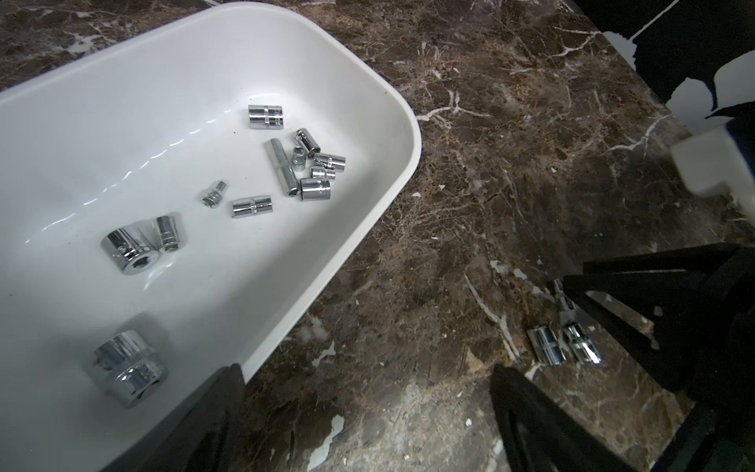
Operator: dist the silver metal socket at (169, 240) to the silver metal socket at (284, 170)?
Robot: Straight line: 86 mm.
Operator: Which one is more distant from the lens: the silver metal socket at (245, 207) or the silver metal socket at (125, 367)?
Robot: Looks like the silver metal socket at (245, 207).
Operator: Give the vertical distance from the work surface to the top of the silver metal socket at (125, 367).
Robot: Its top is 23 mm up.
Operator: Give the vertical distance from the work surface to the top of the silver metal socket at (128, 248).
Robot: It reaches 19 mm.
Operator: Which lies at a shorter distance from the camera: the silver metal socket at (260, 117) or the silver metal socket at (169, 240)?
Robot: That would be the silver metal socket at (169, 240).
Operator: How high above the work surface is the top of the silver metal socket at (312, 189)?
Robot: It reaches 16 mm.
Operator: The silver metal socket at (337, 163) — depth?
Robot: About 217 mm from the camera.
